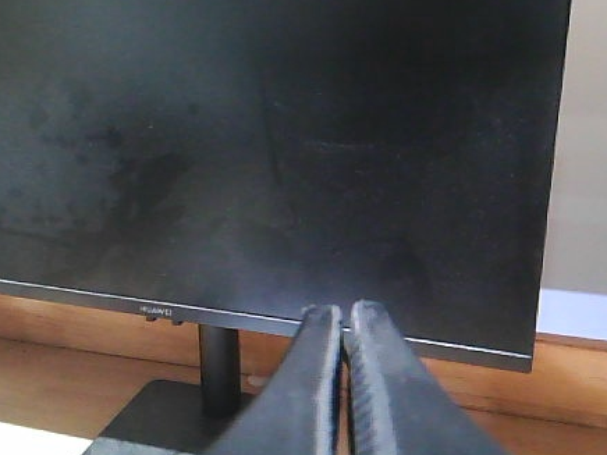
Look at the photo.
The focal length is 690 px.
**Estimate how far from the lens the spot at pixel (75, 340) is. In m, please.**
0.788 m.

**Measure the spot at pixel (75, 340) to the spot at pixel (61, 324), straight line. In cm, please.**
2.3 cm.

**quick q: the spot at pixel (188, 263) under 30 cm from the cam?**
No.

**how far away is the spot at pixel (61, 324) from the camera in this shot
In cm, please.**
78.7 cm.

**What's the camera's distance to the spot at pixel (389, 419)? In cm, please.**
8.1 cm.

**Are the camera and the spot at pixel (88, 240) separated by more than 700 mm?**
No.

